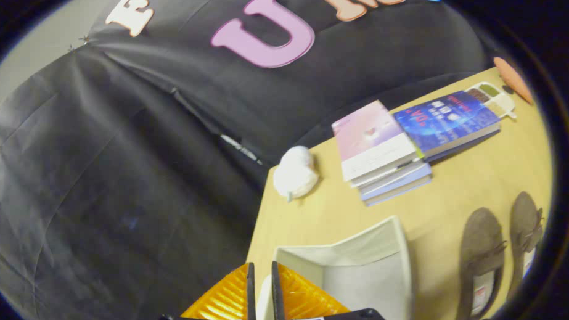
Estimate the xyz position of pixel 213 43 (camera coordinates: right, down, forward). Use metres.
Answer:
(-0.236, -0.505, 0.592)

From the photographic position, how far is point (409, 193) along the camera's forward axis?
371mm

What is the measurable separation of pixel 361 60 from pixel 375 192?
53.5 cm

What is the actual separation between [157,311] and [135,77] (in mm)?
1018

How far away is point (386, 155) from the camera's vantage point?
1.212ft

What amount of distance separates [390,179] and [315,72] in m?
0.52

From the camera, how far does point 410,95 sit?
674 mm

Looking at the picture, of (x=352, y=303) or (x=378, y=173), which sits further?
(x=378, y=173)

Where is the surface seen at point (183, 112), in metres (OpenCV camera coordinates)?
(-0.410, -0.242, 0.751)

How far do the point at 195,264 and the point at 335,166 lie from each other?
1.944 ft

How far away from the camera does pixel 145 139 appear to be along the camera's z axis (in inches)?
23.26

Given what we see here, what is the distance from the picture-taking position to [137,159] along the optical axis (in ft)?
1.78

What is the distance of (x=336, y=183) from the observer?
54.5 centimetres

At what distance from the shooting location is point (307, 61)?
0.65m

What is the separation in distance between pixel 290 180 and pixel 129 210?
50.4 cm

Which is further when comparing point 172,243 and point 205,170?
point 205,170

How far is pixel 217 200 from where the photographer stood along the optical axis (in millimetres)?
724

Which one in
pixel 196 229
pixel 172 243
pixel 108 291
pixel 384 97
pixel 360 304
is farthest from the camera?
pixel 384 97

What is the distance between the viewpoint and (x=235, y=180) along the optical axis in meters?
0.82

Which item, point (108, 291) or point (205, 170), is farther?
point (205, 170)

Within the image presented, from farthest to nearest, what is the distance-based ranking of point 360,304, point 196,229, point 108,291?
point 196,229, point 108,291, point 360,304

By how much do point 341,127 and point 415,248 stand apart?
39.5 centimetres

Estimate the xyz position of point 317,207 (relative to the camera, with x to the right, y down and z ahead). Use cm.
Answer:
(9.4, 14.7, 53.6)
